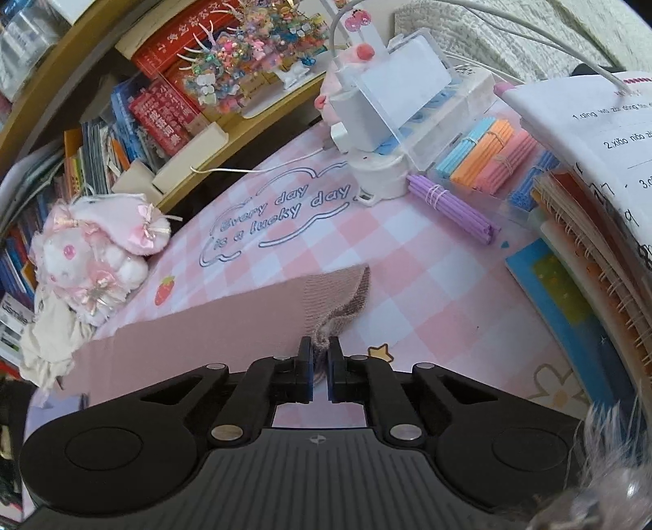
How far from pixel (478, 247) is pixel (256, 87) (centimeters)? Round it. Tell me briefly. Best guess: 37 centimeters.
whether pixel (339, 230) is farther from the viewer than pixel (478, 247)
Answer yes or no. yes
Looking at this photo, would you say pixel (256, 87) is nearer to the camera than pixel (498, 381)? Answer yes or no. no
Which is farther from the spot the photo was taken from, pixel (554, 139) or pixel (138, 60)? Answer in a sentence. Pixel (138, 60) is more distant.
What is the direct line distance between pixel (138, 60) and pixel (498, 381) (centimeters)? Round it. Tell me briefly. Around 53 centimeters.
